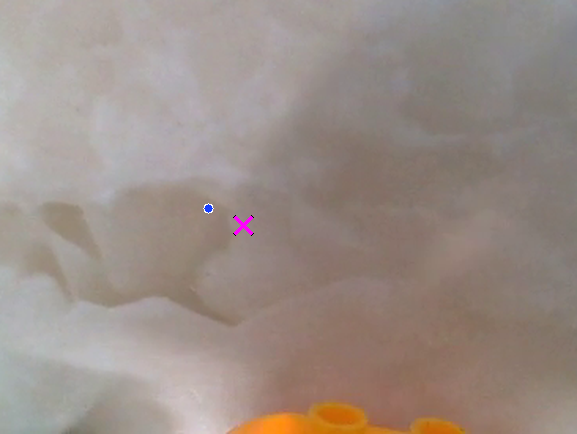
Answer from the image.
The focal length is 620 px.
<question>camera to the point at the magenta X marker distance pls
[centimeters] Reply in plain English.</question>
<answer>The camera is 12.4 cm from the point at the magenta X marker.</answer>
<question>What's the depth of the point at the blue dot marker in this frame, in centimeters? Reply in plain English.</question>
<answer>Maybe 12.5 cm.</answer>
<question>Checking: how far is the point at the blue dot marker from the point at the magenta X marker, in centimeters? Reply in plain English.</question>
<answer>It comes to 0.8 cm.</answer>
